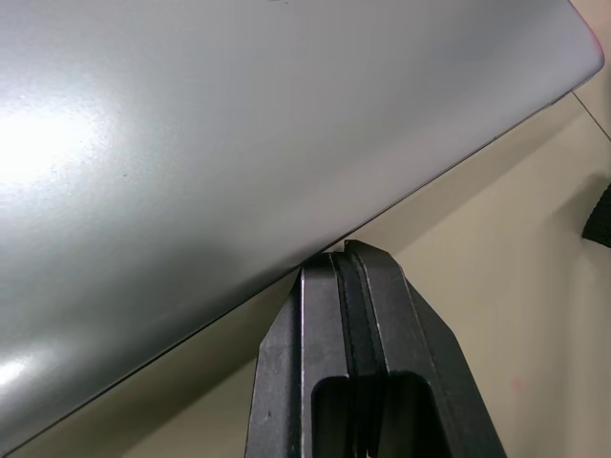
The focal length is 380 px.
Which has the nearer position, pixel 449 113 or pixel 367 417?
pixel 367 417

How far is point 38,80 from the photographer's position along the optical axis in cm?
7.7

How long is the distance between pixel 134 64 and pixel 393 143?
6.3 centimetres

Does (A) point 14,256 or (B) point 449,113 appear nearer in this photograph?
(A) point 14,256

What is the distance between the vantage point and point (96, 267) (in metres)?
0.07

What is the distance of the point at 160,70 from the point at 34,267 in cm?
4.8

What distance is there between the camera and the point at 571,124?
17.1cm

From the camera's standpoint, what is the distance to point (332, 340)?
63 millimetres

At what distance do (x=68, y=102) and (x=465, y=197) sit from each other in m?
0.12

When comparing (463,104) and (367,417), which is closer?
(367,417)

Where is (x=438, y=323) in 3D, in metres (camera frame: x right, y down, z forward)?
(0.024, 0.018, 0.066)

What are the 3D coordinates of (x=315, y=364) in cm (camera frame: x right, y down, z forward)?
(0.2, 2.2, 6.0)

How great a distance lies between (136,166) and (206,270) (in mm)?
26

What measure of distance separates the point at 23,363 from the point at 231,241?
0.04 m

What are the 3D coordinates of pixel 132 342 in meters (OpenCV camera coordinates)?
(-0.033, 0.022, 0.071)

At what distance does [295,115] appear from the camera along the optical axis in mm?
89

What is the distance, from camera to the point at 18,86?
0.08 m

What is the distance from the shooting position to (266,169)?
0.08 metres

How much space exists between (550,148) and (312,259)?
0.14m

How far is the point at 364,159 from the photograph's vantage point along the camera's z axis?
0.300ft

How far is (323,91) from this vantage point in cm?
9.3
